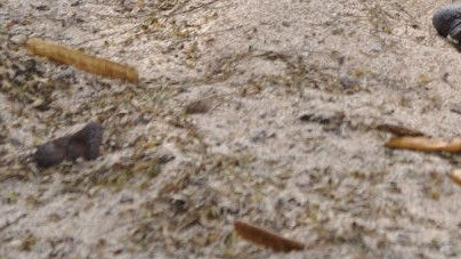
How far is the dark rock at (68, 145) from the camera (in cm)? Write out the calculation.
Opposite edges: (33, 162), (103, 130)
Real size ≈ 11.3 cm
Size in pixels = √((103 - 33)² + (162 - 130)²) = 77 px
Focal length ≈ 3640 px
Distance = focal length × real size / size in pixels = 3640 × 11.3 / 77 = 534.2 cm
